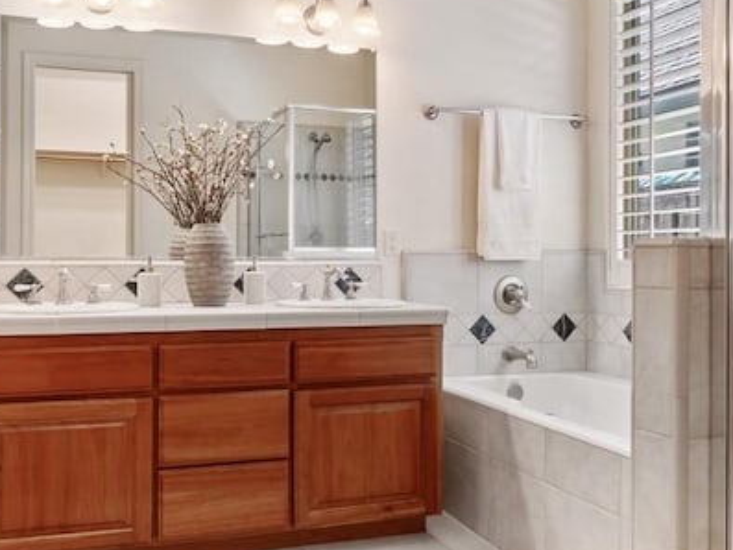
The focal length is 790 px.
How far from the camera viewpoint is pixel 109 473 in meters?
2.35

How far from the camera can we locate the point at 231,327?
2.51 meters

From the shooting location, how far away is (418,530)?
2.88 m

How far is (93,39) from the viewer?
2.94 metres

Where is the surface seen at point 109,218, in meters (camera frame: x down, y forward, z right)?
(-0.22, 2.95, -0.99)

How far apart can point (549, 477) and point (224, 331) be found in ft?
3.63

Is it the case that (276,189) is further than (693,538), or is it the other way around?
(276,189)

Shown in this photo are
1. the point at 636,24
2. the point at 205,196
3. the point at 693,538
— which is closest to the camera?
the point at 693,538

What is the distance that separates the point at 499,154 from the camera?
3.49m

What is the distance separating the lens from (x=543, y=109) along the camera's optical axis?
12.0ft

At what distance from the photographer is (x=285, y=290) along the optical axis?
3.19m

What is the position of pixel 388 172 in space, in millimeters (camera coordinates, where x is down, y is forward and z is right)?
(-439, 3383, 92)

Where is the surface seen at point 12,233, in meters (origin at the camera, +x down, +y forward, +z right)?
(-0.15, 2.83, -1.32)

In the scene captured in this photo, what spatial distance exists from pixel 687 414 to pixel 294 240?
5.56 ft

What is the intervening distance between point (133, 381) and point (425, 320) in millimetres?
1017

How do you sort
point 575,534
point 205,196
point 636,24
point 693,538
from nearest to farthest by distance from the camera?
1. point 693,538
2. point 575,534
3. point 205,196
4. point 636,24

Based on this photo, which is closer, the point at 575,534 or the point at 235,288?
the point at 575,534

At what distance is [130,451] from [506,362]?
5.88ft

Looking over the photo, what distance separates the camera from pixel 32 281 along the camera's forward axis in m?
2.84

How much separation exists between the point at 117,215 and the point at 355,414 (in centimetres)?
120

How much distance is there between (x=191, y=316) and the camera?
245cm

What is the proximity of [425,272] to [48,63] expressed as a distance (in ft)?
5.72

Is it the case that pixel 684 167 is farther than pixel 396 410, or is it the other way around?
pixel 684 167
